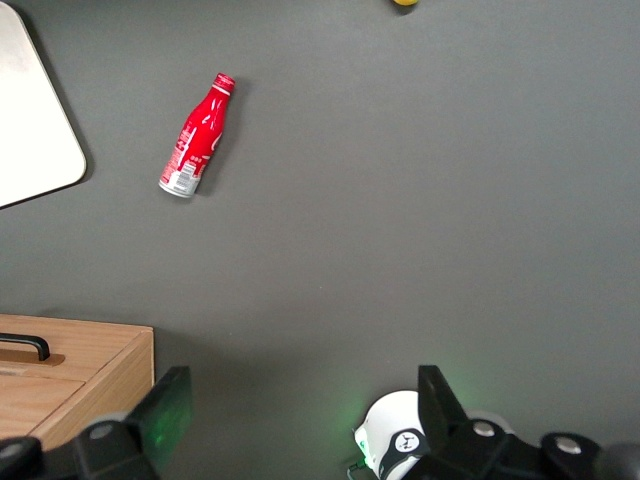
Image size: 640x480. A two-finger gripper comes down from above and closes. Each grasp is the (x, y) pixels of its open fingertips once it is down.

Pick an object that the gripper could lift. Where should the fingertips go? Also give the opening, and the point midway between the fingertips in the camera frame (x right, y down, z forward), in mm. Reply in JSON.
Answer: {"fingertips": [[181, 125], [223, 147]], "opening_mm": 72, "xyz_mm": [-188, -160, 591]}

